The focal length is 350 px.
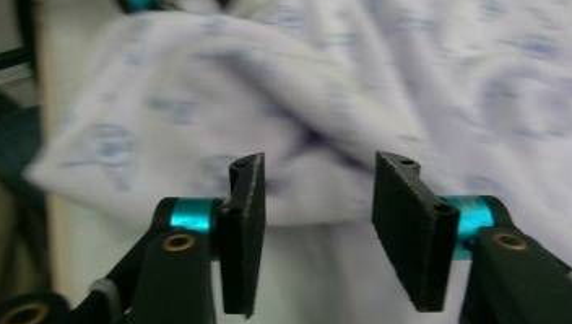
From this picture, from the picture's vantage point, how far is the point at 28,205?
0.30 m

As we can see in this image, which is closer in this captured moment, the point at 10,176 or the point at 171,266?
the point at 171,266

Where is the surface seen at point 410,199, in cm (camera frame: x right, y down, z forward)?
(2.9, 0.9, 8.3)

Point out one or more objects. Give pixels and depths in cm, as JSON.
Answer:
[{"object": "towel", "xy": [429, 72], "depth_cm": 22.6}]

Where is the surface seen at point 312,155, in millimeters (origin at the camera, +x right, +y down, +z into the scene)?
(13, -3, 169)

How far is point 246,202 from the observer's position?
7.8 centimetres

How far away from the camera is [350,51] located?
0.799 feet

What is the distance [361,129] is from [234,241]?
10.6 centimetres

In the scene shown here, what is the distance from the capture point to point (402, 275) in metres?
0.09

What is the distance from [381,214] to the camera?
0.347ft

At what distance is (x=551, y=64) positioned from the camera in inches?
8.78

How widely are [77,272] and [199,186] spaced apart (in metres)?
0.07

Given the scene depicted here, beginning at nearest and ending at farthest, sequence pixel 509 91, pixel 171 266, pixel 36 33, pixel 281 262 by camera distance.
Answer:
pixel 171 266 → pixel 281 262 → pixel 509 91 → pixel 36 33

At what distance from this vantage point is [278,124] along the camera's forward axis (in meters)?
0.17

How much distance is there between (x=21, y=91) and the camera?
1.13 m

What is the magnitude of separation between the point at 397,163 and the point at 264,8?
0.734 ft

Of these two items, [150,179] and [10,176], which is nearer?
[150,179]

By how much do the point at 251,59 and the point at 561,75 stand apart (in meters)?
0.19
